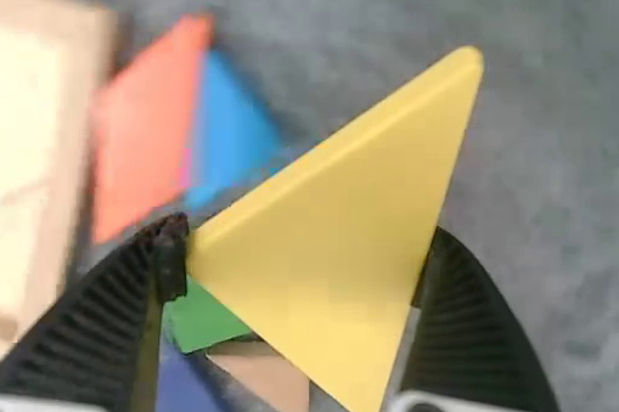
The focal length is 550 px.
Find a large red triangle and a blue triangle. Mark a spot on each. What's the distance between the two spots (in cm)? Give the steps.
Large red triangle: at (144, 111), depth ≈ 14.5 cm
Blue triangle: at (235, 141), depth ≈ 14.8 cm
Offset across the image ≈ 2.5 cm
Depth offset = 14.8 - 14.5 = 0.3 cm
Total distance = √(offset across the image² + depth offset²) = √(2.5² + 0.3²) = 2.5 cm
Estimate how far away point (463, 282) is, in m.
0.103
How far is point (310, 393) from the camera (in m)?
0.194
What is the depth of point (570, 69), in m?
0.149
